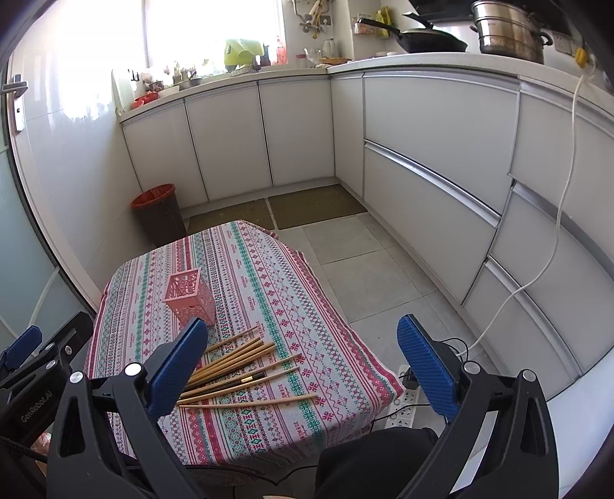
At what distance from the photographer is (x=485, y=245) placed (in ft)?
1.550

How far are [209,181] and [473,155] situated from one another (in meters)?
1.285

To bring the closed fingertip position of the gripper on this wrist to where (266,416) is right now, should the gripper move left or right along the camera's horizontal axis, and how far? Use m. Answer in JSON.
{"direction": "left", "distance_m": 0.059}

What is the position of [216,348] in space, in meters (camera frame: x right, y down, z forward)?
(-0.165, 0.182, 0.406)

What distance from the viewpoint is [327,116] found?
1198 mm

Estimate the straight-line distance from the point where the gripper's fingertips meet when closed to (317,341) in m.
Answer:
0.302

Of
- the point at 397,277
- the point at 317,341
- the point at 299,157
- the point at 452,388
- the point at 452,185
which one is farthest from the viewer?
the point at 299,157

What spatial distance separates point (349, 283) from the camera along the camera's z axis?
2.807 ft

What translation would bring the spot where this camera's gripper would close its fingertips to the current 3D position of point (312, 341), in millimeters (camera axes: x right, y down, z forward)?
(17, 122, 277)

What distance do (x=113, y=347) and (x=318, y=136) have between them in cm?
137.0

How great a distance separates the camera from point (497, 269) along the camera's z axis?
447 millimetres

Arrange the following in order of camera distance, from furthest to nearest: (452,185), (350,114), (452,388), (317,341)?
(350,114), (452,185), (317,341), (452,388)

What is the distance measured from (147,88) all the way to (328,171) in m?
1.515

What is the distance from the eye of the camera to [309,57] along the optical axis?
1.184 meters

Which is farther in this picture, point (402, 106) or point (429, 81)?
point (402, 106)

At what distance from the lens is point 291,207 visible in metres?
1.332

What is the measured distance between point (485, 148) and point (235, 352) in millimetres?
694

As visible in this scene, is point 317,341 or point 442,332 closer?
point 317,341

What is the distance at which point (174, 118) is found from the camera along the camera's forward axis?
0.973 metres

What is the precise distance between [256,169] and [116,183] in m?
0.800

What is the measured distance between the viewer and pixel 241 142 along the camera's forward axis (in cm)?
117.4

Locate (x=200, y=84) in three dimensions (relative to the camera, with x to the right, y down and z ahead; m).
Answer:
(-0.694, -1.146, 1.184)

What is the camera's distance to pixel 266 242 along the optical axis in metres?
0.655

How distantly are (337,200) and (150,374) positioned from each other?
1.357 m

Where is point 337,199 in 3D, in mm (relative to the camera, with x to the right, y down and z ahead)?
(204, -321, 1367)

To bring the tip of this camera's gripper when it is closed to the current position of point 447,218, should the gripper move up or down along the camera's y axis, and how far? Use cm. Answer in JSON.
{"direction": "up", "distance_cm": 14.0}

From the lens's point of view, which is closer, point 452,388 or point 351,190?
point 452,388
